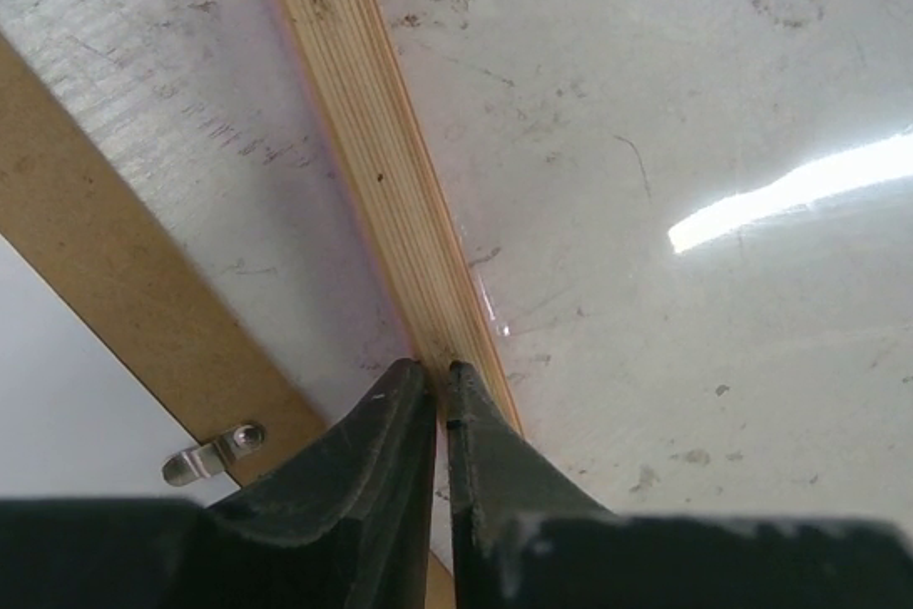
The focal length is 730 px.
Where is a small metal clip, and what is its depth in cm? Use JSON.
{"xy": [201, 460], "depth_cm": 15.9}
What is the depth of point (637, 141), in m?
0.173
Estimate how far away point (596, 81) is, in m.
0.166
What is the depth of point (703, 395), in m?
0.199
